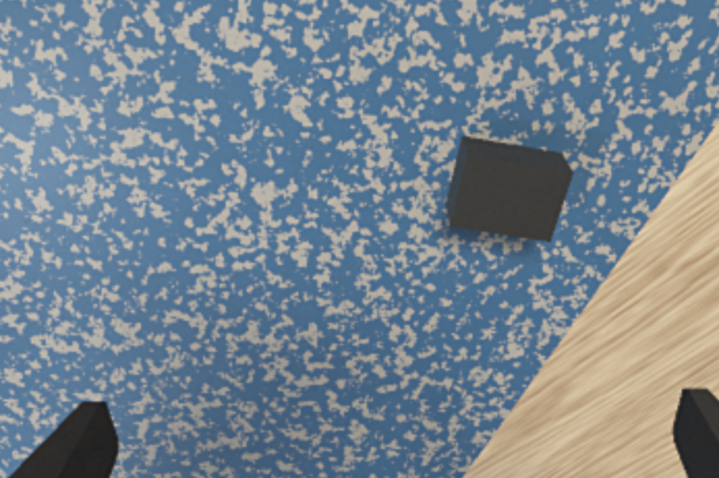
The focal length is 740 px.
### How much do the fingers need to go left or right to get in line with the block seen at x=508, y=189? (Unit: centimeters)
3.5 centimeters to the right

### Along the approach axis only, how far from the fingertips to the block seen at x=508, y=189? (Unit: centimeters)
about 10.8 centimeters

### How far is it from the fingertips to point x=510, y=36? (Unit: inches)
about 5.3 inches

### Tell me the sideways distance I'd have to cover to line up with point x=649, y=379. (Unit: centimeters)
10.1 centimeters to the right

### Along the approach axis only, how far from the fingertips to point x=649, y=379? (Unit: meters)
about 0.125 meters

